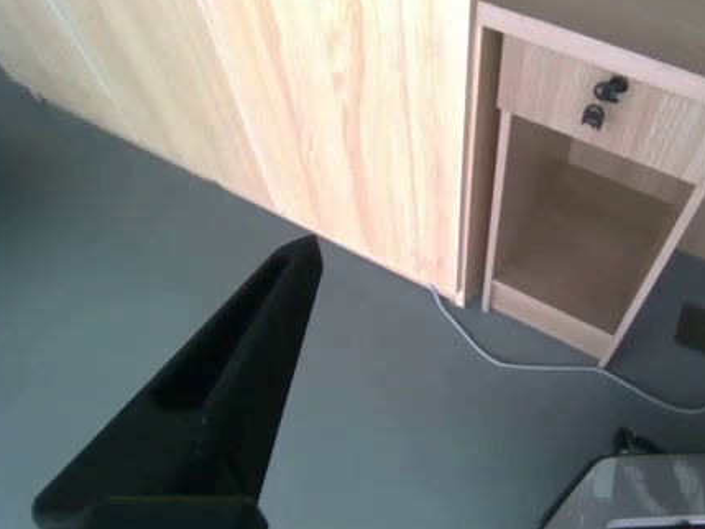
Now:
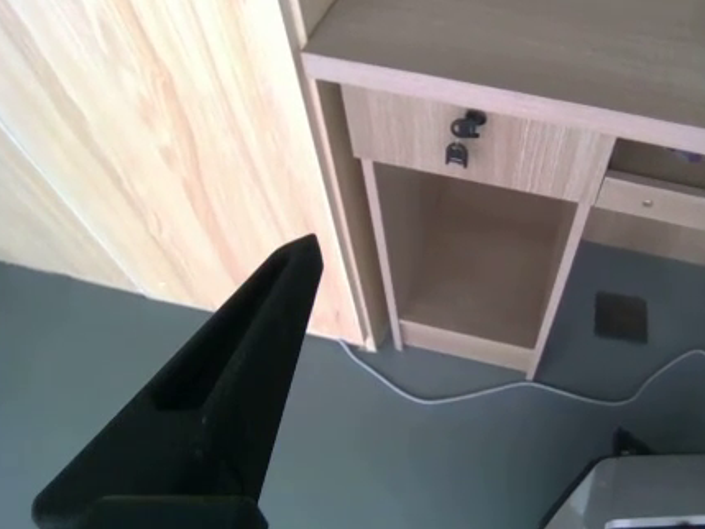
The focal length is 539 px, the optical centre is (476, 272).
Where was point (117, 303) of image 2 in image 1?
[251, 215]
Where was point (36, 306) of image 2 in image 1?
[187, 203]
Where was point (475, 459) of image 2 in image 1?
[535, 425]
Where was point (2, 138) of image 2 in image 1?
[208, 47]
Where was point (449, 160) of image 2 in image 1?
[585, 121]
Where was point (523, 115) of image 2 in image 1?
[665, 87]
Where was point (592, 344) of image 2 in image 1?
[670, 349]
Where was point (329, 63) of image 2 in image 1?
[500, 13]
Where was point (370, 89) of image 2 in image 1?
[530, 43]
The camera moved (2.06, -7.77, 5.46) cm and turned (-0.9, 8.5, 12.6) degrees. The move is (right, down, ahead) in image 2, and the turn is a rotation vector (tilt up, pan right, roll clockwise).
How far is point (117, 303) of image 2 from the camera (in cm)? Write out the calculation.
Same point in image 1: (251, 215)
Lens distortion: small
Corrected for the turn = (251, 215) rotated by (0.9, -8.5, -12.6) degrees = (142, 265)
Parallax in y = 265 - 303 = -38 px
Pixels from centre = 265 - 272 = -7 px
Depth = (focal length × move down - pixels from centre × move ahead) / parallax = (539 × (-7.77) - (-7) × 5.46) / (-38) = (-4188.03 - (-38.22)) / (-38) = -4149.81 / (-38) = 109.2 cm
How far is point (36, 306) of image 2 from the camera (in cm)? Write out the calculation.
Same point in image 1: (187, 203)
Lens distortion: small
Corrected for the turn = (187, 203) rotated by (0.9, -8.5, -12.6) degrees = (64, 268)
Parallax in y = 268 - 306 = -38 px
Pixels from centre = 268 - 272 = -4 px
Depth = (focal length × move down - pixels from centre × move ahead) / parallax = (539 × (-7.77) - (-4) × 5.46) / (-38) = (-4188.03 - (-21.84)) / (-38) = -4166.19 / (-38) = 109.6 cm
